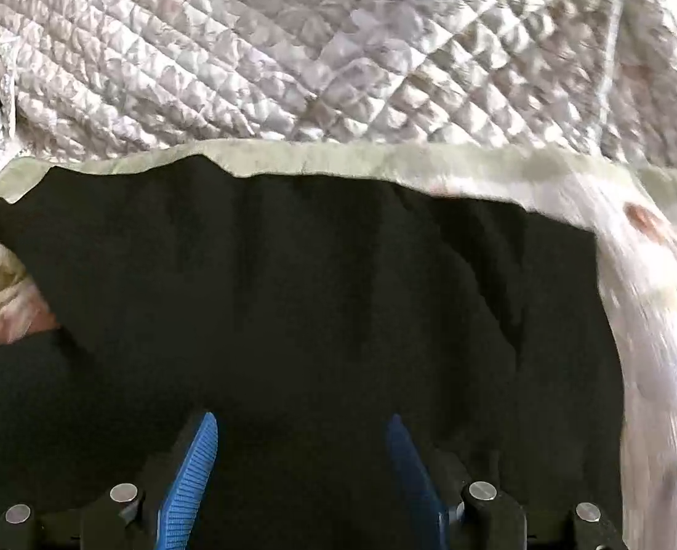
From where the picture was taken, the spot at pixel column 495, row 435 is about 14.4 cm away.
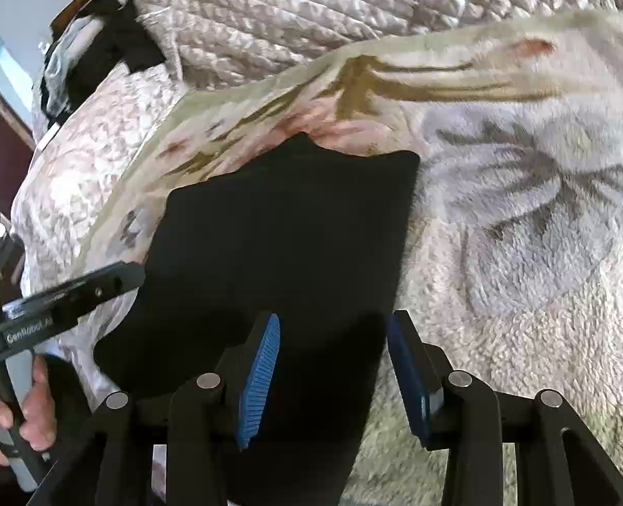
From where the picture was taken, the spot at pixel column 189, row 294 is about 18.4 cm away.
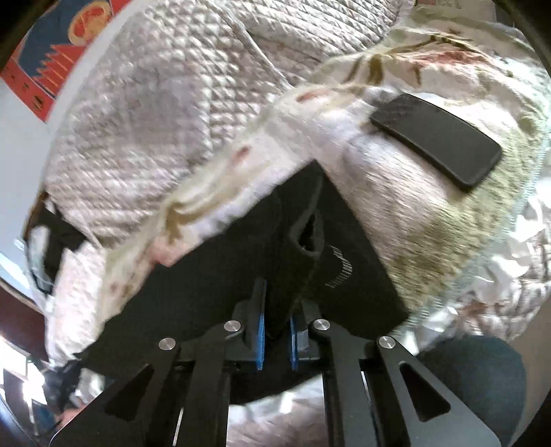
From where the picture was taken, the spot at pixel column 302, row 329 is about 7.2 cm away.
